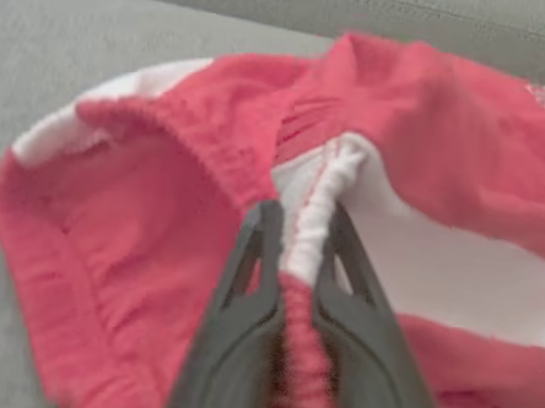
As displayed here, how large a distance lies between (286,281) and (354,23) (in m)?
0.38

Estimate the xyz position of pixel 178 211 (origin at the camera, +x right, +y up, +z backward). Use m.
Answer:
(-0.024, -0.002, -0.155)

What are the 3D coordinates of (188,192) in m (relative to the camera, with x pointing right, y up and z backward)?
(-0.021, 0.003, -0.155)

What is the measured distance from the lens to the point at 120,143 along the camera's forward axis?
0.16m

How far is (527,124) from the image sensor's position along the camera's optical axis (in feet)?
0.65

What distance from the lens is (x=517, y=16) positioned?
1.523 ft

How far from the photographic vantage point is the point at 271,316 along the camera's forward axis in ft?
0.26

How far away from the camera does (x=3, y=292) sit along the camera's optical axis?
0.501 ft

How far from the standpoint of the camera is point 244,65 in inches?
6.97

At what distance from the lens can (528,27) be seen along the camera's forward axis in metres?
0.47

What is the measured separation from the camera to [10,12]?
23.9cm

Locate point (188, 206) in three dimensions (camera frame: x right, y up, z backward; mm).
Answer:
(-21, 0, -155)

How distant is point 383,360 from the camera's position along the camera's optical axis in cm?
7.2
